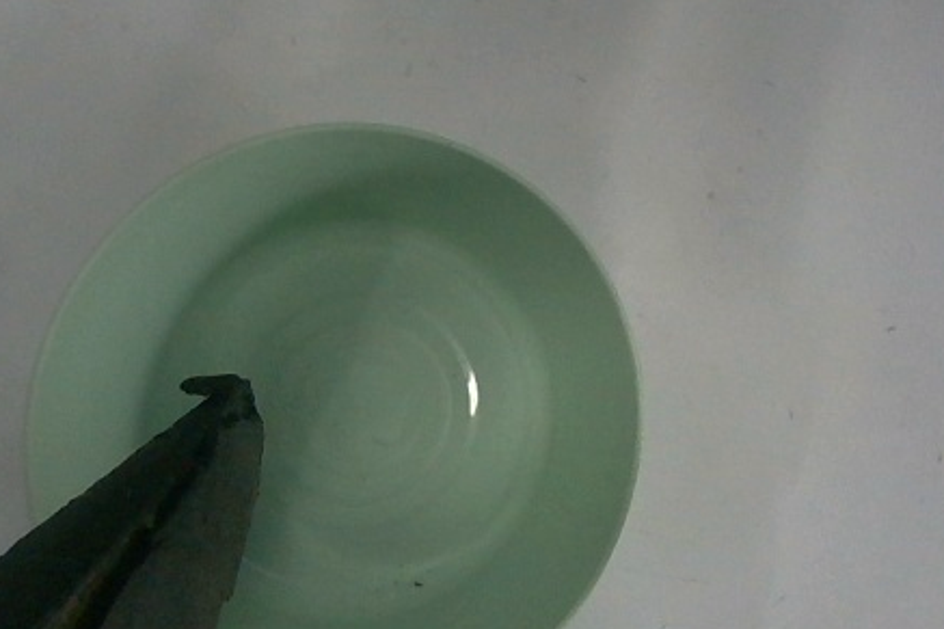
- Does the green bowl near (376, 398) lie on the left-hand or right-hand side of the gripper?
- Left
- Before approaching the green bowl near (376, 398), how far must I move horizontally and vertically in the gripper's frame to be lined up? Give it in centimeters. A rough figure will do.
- 5 centimeters to the left, 7 centimeters down
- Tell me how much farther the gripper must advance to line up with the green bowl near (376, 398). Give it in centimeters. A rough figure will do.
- 8 centimeters
